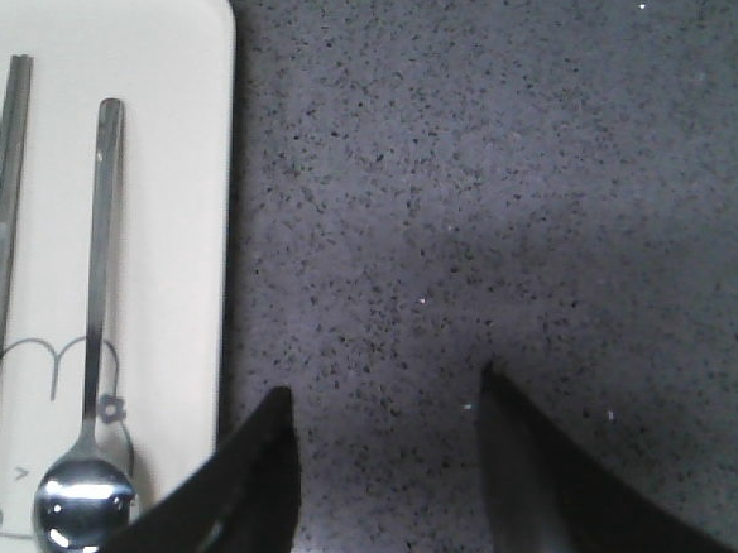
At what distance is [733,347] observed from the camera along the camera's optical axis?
23.7cm

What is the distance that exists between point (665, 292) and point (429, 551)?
132 mm

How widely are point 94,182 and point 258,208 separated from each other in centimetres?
6.6

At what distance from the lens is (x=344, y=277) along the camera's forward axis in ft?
0.800

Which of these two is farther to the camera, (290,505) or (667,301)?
(667,301)

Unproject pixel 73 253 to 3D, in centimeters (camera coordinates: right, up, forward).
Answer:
(-11.5, 0.9, 24.5)

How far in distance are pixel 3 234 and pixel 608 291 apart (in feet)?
0.773

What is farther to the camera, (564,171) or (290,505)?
(564,171)

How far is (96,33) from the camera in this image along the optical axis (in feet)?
0.872

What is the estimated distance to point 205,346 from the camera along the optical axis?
23.0 cm

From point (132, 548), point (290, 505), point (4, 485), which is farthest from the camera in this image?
point (4, 485)

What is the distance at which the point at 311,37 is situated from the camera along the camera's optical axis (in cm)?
26.9

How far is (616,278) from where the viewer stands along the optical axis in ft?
0.801

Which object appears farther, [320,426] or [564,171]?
[564,171]

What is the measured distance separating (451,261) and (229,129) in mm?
102

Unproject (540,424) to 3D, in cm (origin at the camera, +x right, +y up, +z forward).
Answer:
(2.6, -2.2, 9.4)

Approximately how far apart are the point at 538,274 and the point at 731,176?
92 mm

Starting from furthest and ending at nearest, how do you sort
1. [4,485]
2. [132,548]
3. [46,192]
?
[46,192] → [4,485] → [132,548]

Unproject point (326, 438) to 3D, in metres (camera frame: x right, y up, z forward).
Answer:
(-0.015, -0.059, 0.230)

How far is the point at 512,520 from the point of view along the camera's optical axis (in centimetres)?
9.3

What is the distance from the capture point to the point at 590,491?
7.6 cm

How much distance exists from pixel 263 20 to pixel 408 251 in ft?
0.399

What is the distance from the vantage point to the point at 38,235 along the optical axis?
24.7 cm
